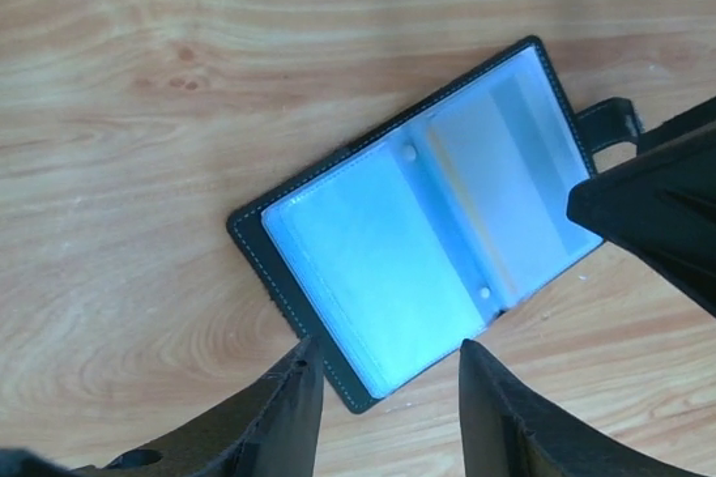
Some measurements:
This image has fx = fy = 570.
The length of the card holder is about 6.0 in.
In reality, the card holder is 3.9 in wide.
